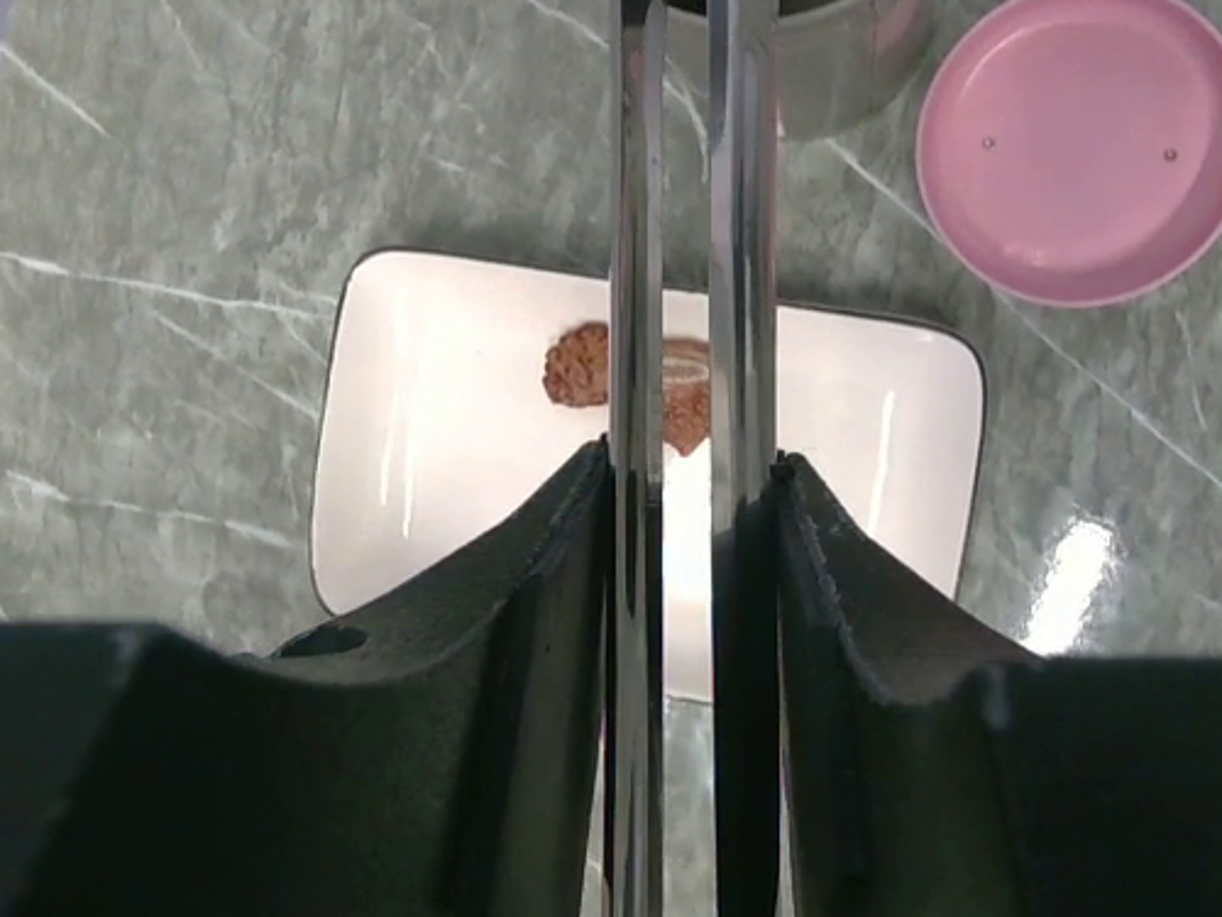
Depth to the plate @ [1086, 140], please. (in mm)
Answer:
352
Edge to edge, how wide is the plate @ [1086, 140] (mm)?
Answer:
111
